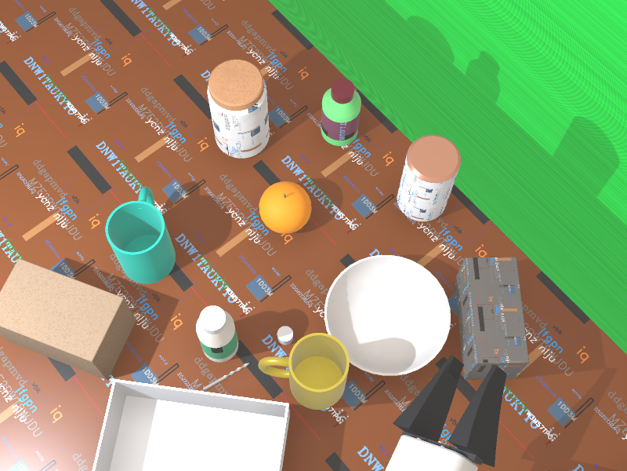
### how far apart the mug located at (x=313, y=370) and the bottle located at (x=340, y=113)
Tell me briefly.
About 33.0 cm.

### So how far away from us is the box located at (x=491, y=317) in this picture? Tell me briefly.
101.9 cm.

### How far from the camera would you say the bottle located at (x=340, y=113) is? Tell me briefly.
Somewhere near 112.4 cm.

